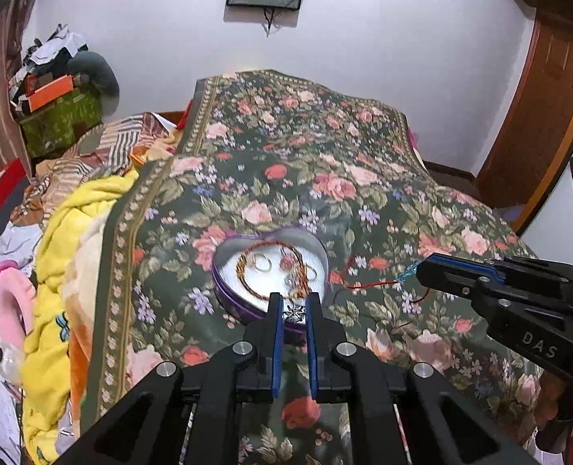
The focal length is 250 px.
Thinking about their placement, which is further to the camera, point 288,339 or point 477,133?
point 477,133

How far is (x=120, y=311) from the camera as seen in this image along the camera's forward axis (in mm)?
197

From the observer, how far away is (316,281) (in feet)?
0.667

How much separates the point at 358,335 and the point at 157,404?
184 mm

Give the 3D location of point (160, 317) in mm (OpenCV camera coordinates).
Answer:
(-109, 72, 185)

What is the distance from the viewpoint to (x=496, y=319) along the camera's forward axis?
2.90 inches

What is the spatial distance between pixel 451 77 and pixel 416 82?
1.082 ft

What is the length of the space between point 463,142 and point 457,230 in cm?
204.0

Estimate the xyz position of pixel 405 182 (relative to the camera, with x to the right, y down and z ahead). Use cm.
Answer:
(19.8, -8.5, 37.7)

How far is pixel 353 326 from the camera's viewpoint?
204 mm

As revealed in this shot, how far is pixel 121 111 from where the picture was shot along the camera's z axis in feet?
4.065

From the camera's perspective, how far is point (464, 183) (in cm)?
183.0

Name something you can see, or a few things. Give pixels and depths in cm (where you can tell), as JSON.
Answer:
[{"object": "orange bead necklace", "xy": [250, 283]}, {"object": "charm", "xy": [406, 275]}, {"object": "floral bedspread", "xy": [335, 171], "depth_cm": 34.1}, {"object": "wooden door", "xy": [538, 119]}, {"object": "yellow blanket", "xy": [56, 261]}, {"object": "heart-shaped purple tin", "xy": [229, 297], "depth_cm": 17.8}]

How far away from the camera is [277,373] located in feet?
0.233

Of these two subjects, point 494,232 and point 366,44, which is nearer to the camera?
point 494,232

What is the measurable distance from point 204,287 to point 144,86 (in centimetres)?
158.3

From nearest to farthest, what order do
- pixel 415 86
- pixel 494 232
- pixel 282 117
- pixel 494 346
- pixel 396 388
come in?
pixel 396 388 < pixel 494 346 < pixel 494 232 < pixel 282 117 < pixel 415 86

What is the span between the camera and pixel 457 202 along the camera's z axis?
0.336 metres
